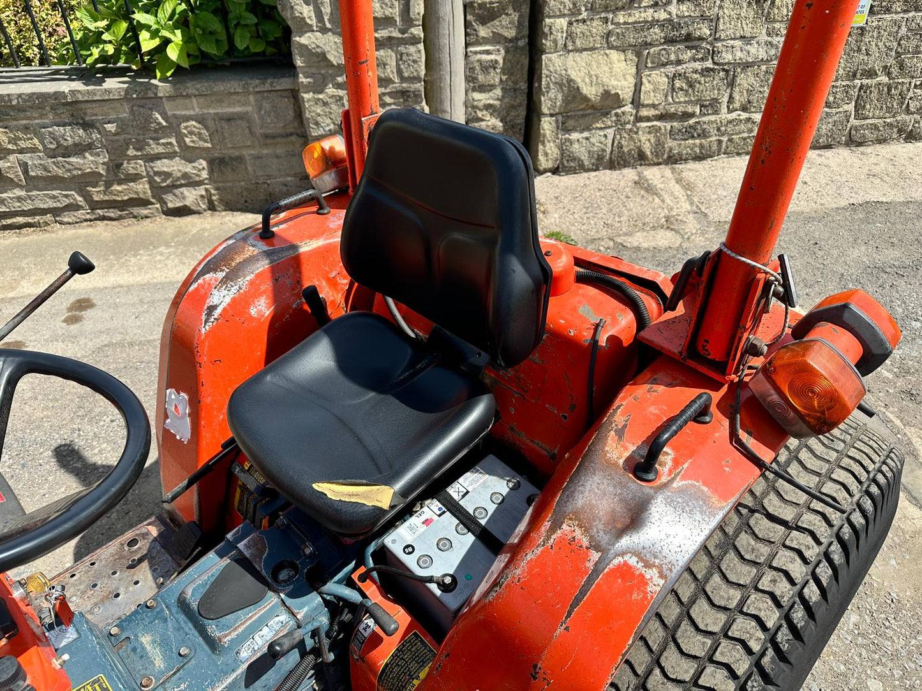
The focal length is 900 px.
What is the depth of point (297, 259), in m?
1.764
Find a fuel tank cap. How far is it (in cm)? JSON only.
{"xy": [559, 265], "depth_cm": 154.7}
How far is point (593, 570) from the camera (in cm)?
118.8
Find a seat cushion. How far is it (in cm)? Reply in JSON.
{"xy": [356, 421], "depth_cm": 157.0}
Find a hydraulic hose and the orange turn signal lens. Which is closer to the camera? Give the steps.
Hydraulic hose: pixel (621, 289), depth ≈ 157.5 cm
Orange turn signal lens: pixel (808, 387), depth ≈ 121.0 cm
Comparison: 121.0 < 157.5
Closer: orange turn signal lens
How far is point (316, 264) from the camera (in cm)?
180.0
